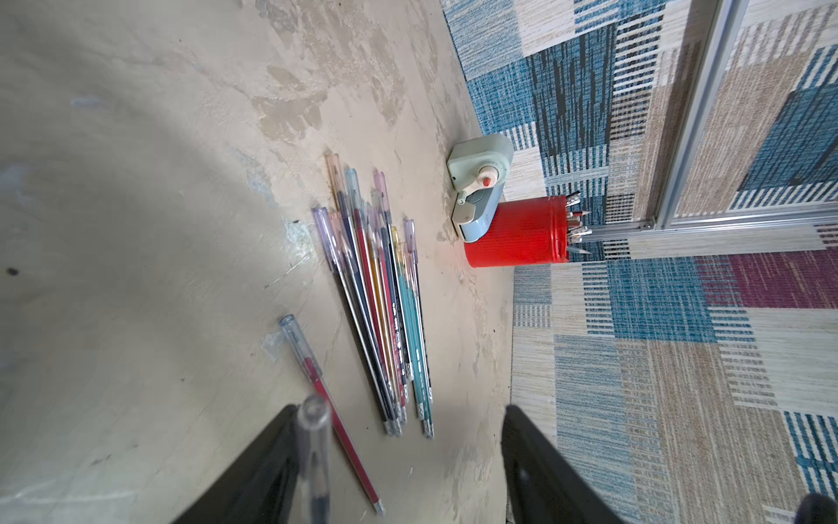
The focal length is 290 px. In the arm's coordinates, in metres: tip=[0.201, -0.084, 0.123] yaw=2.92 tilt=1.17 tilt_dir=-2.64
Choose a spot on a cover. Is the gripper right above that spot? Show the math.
Cover: at (313, 436)
Going straight down, the gripper lands at: (220, 383)
Offset right in the image ≈ -0.020 m (as if seen from straight overhead; perspective puts the point's pixel right of the landing spot)
Offset up in the image ≈ -0.001 m
Image right, in the arm's axes = (cos(yaw), sin(yaw)) = (cos(2.92), sin(2.92)) = (-0.976, 0.220)
Image up, in the arm's axes = (-sin(yaw), cos(yaw)) = (-0.220, -0.976)
Move = offset right · image right + offset up · image up = -0.020 · (-0.976, 0.220) + (-0.001) · (-0.220, -0.976) = (0.020, -0.003) m
New position = tip + move = (0.201, -0.084) + (0.020, -0.003) = (0.221, -0.087) m
Length of the move = √(0.020² + (-0.003)²) = 0.02022 m
Lined up (within 0.02 m)? 0.02022 ≥ 0.02, so no
